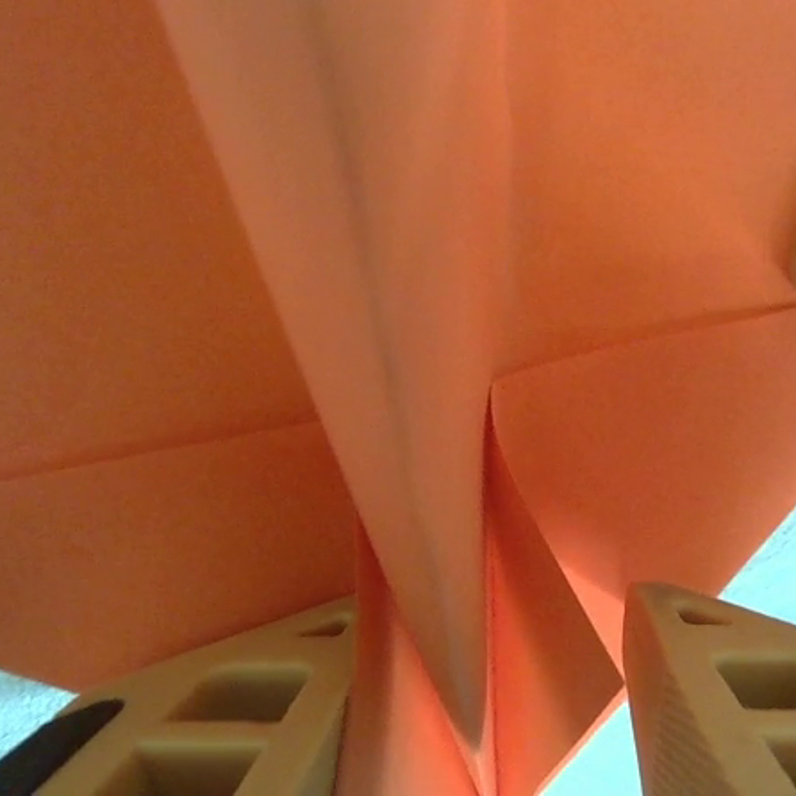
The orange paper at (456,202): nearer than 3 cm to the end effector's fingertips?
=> No.
